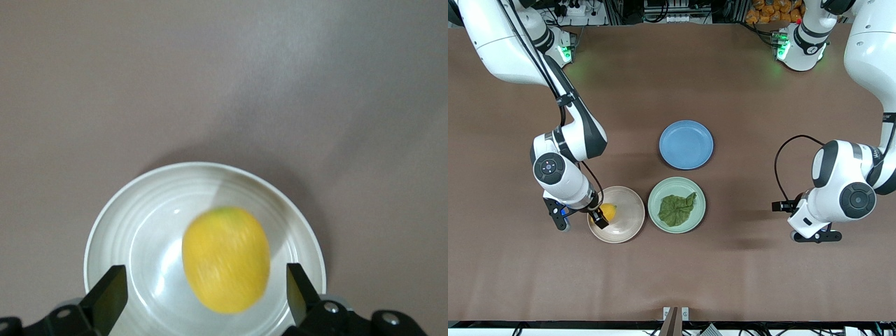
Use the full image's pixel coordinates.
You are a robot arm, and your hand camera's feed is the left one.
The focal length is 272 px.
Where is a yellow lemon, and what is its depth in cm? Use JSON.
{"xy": [227, 259], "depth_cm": 18.4}
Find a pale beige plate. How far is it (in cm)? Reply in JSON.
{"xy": [136, 231], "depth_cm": 24.4}
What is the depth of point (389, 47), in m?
0.212
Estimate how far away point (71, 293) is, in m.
0.269
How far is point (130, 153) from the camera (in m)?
0.245
